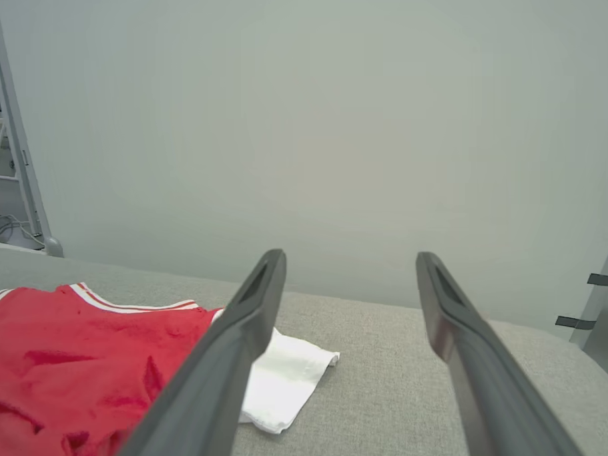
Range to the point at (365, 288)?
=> 24.7in
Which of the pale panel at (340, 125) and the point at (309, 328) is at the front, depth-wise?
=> the point at (309, 328)
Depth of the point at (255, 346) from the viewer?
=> 3.4in
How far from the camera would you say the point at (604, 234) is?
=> 18.0in
